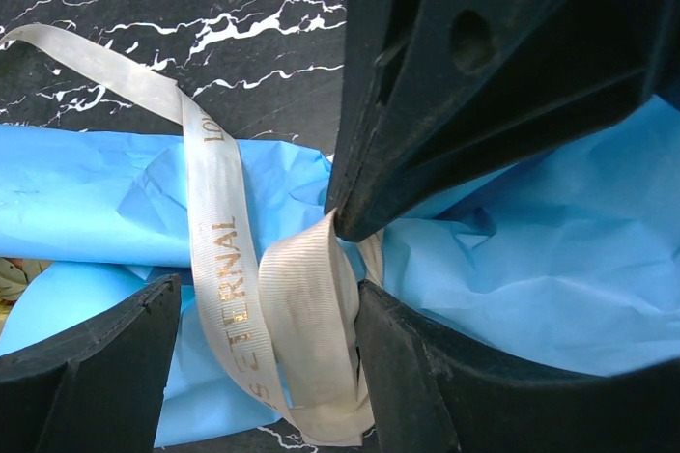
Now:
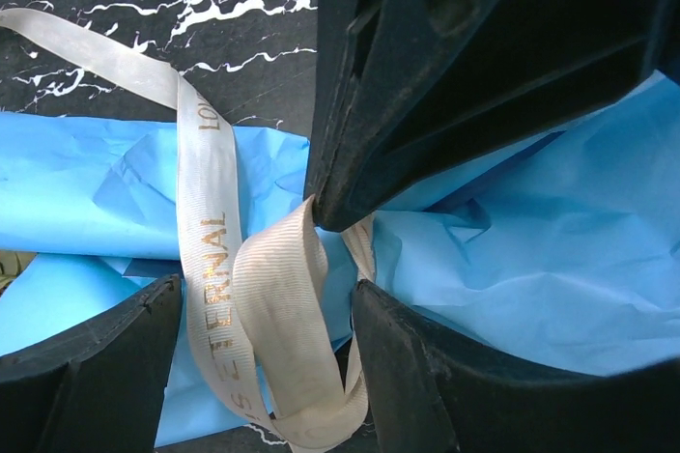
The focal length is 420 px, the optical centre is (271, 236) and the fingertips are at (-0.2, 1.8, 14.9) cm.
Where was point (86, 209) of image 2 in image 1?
[112, 219]
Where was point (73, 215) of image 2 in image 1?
[100, 226]
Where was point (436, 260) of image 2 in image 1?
[442, 265]
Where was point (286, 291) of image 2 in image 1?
[309, 298]
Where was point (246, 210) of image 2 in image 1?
[255, 214]
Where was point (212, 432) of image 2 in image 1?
[226, 433]
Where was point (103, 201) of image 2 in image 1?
[127, 212]
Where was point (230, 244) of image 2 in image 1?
[241, 246]
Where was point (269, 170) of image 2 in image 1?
[284, 182]
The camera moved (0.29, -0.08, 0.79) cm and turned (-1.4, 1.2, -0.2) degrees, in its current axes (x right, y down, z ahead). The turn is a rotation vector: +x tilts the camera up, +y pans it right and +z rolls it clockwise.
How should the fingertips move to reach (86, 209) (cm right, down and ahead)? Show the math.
Match in image 1: (112, 219)
Lens distortion: small
With the camera's turn undone = (112, 219) rotated by (1.4, -1.2, 0.2) degrees = (102, 208)
Shift in x = 102 - 86 = 16 px
Pixels from centre = 102 - 271 = -169 px
Depth = (focal length * move right - pixels from centre * move ahead) / shift = (420 * 0.29 - (-169) * 0.79) / 16 = (121.8 - (-133.51)) / 16 = 255.31 / 16 = 16.0 cm
Right of the camera = (x - centre x) * depth / focal length = (86 - 271) * 16.0 / 420 = -7.0 cm
Down from the camera = (y - centre y) * depth / focal length = (209 - 236) * 16.0 / 420 = -1.0 cm
From the fingertips = (right, down, depth) - fingertips = (-7.0, -1.0, 16.0) - (-0.2, 1.8, 14.9) = (-6.8, -2.8, 1.1) cm
Between the fingers? no
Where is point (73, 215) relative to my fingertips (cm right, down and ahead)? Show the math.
Match in image 1: (100, 226)
Lens distortion: small
With the camera's turn undone = (100, 226) rotated by (1.4, -1.2, 0.2) degrees = (90, 215)
Shift in x = 90 - 73 = 17 px
Pixels from centre = 90 - 271 = -181 px
Depth = (focal length * move right - pixels from centre * move ahead) / shift = (420 * 0.29 - (-181) * 0.79) / 17 = (121.8 - (-142.99)) / 17 = 264.79 / 17 = 15.6 cm
Right of the camera = (x - centre x) * depth / focal length = (73 - 271) * 15.6 / 420 = -7.4 cm
Down from the camera = (y - centre y) * depth / focal length = (215 - 236) * 15.6 / 420 = -0.8 cm
From the fingertips = (right, down, depth) - fingertips = (-7.4, -0.8, 15.6) - (-0.2, 1.8, 14.9) = (-7.2, -2.6, 0.7) cm
Between the fingers? no
